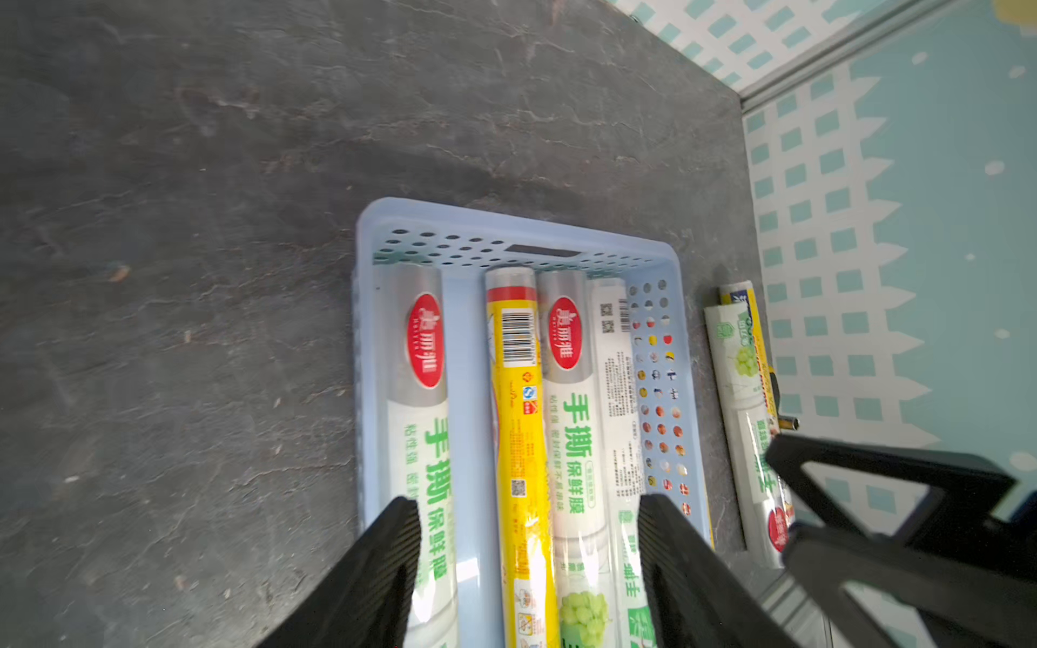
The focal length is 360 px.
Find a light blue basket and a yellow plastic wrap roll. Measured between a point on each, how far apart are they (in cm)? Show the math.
Light blue basket: at (459, 239), depth ≈ 21.3 cm
Yellow plastic wrap roll: at (524, 498), depth ≈ 25.2 cm
Gap in the image plane ≈ 16.5 cm
Depth gap = 25.2 − 21.3 = 3.9 cm
Distance = √(gap in the image plane² + depth gap²) = √(16.5² + 3.9²) = 17.0 cm
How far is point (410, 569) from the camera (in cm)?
9.3
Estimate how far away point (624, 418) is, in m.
0.302
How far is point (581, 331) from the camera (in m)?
0.284
